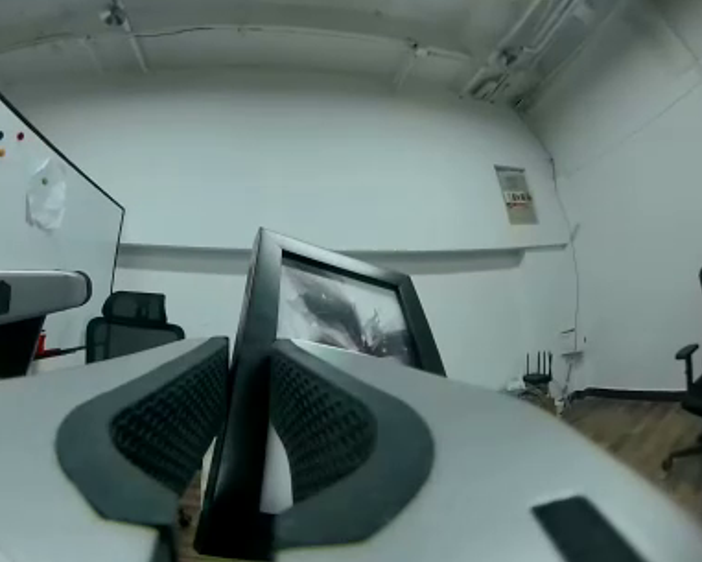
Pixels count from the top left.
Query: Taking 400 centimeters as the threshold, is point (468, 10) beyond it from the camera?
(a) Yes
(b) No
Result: (b) No
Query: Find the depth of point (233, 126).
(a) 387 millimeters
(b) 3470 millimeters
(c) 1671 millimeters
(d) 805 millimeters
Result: (c) 1671 millimeters
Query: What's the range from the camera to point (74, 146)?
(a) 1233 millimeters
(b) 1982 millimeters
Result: (a) 1233 millimeters
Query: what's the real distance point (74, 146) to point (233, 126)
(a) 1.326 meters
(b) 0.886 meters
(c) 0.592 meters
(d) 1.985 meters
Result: (a) 1.326 meters
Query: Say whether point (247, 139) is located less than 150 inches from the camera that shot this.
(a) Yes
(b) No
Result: (a) Yes
